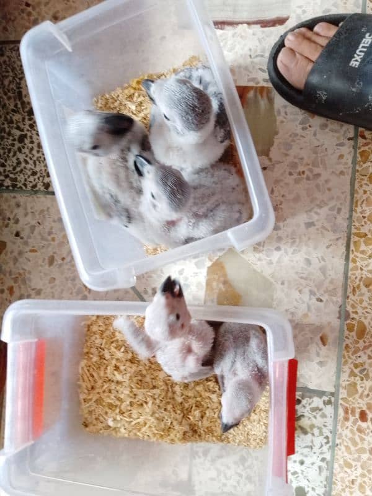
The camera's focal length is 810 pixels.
the parrot chick at pixel (111, 163) est. width - 6.5cm
the parrot chick at pixel (111, 163) observed depth - 75.6cm
